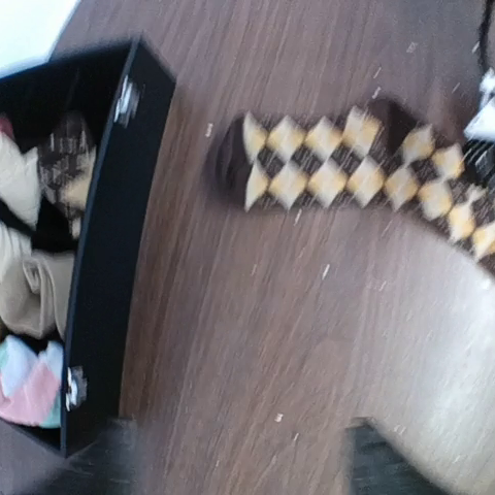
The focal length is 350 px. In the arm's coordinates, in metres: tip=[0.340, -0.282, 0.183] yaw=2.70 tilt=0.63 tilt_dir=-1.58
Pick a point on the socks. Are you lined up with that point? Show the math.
Socks: pixel (373, 170)
Where the gripper would land if lowered straight down: (305, 357)
Error right in the picture ≈ 0.058 m
Error up in the picture ≈ 0.144 m
Picture right, in the arm's axes = (cos(yaw), sin(yaw)) = (cos(2.70), sin(2.70)) = (-0.904, 0.427)
Picture up, in the arm's axes = (-sin(yaw), cos(yaw)) = (-0.427, -0.904)
Move = error right × picture right + error up × picture up = 0.058 × (-0.904, 0.427) + 0.144 × (-0.427, -0.904) = (-0.114, -0.105) m
New position = tip + move = (0.340, -0.282) + (-0.114, -0.105) = (0.226, -0.387) m
Distance to move = √((-0.114)² + (-0.105)²) = 0.155 m
Lined up (within 0.02 m)? 0.155 ≥ 0.02, so no
